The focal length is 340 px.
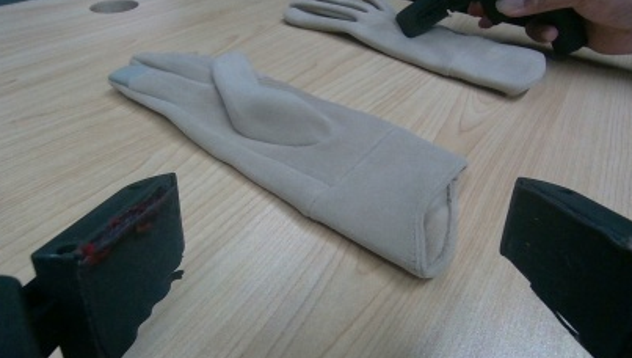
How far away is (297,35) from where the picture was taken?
0.33 meters

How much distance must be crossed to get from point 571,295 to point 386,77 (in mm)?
225

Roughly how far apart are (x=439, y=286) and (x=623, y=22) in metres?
0.27

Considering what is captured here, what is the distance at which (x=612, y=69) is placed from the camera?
0.980ft

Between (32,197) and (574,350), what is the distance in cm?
24.1

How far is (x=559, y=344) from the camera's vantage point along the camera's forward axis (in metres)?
0.12

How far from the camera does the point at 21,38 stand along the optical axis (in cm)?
30.0

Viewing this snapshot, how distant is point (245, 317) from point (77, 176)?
0.403 feet

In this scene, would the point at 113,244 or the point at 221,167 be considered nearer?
the point at 113,244

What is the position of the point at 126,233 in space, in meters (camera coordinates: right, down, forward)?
(-0.036, 0.010, 0.064)

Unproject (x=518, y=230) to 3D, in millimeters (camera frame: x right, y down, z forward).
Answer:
(49, 12, 84)

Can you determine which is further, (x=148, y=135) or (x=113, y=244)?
(x=148, y=135)

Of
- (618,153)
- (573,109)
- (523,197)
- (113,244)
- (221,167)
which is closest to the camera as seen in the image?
(113,244)

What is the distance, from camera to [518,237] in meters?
0.08

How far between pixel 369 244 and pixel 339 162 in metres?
0.05

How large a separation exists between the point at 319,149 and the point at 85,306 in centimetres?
14.6

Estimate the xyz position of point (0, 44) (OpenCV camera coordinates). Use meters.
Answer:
(-0.274, -0.116, 0.289)

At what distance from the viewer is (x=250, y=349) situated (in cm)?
11.7

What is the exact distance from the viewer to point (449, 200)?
0.16m

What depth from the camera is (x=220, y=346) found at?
0.12 meters

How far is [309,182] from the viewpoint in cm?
17.2

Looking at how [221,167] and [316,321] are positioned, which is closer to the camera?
[316,321]

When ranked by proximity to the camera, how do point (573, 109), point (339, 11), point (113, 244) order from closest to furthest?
point (113, 244)
point (573, 109)
point (339, 11)
